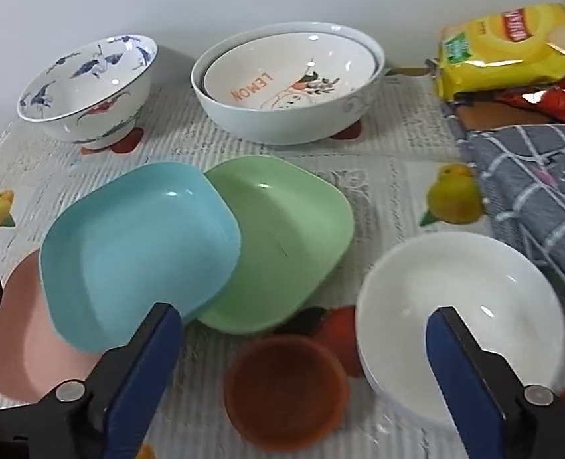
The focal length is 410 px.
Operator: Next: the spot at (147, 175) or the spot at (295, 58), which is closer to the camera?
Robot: The spot at (147, 175) is closer.
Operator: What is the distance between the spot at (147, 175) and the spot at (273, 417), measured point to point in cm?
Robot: It's about 20.0 centimeters.
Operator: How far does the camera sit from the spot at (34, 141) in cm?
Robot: Roughly 47.0 centimeters from the viewpoint.
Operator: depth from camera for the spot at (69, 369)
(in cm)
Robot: It's roughly 26.5 centimeters from the lens.
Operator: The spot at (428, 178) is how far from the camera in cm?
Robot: 33.9 centimeters from the camera.
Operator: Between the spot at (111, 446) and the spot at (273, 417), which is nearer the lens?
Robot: Going with the spot at (111, 446).
